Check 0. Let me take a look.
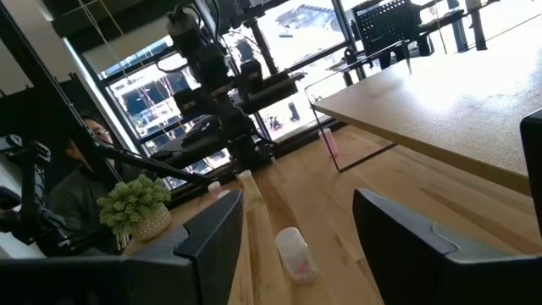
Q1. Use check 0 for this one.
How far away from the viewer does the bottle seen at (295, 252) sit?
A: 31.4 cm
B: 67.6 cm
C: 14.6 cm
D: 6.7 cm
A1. A: 31.4 cm

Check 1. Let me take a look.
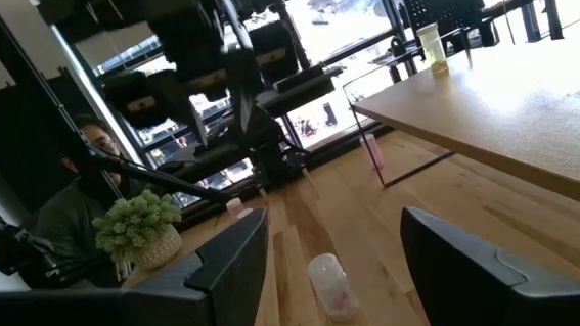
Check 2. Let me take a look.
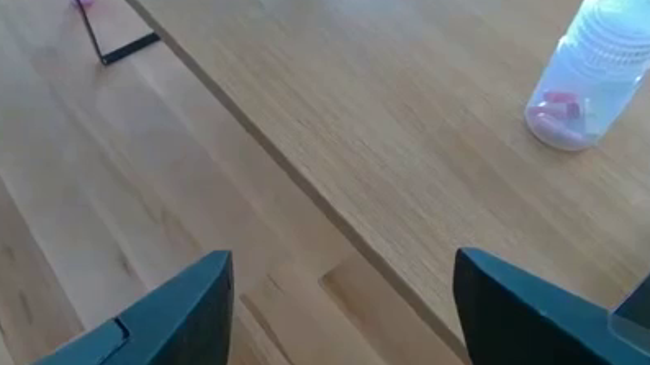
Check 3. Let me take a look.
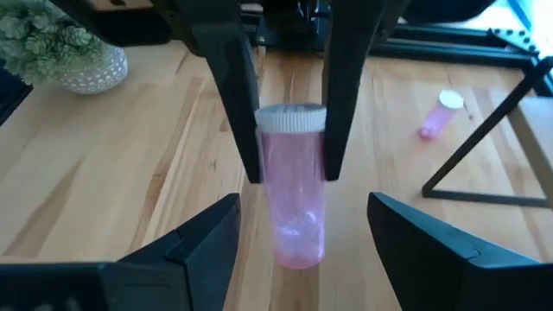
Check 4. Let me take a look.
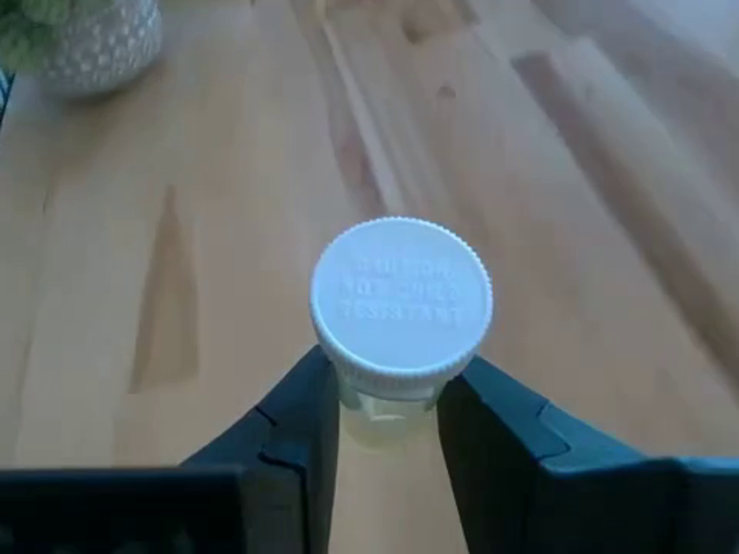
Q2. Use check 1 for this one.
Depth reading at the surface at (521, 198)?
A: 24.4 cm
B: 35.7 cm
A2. B: 35.7 cm

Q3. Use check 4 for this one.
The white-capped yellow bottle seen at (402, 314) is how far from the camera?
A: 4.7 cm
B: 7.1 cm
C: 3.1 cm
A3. B: 7.1 cm

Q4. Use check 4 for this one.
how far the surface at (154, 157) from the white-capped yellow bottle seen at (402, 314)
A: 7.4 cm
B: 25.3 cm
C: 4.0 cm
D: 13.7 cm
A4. B: 25.3 cm

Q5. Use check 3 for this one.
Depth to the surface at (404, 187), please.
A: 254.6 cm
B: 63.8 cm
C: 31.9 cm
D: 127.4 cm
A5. C: 31.9 cm

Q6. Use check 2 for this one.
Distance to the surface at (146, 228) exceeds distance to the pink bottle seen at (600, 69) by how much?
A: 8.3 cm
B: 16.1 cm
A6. B: 16.1 cm

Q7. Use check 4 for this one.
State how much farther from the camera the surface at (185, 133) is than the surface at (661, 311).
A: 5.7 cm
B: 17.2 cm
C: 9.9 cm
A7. C: 9.9 cm

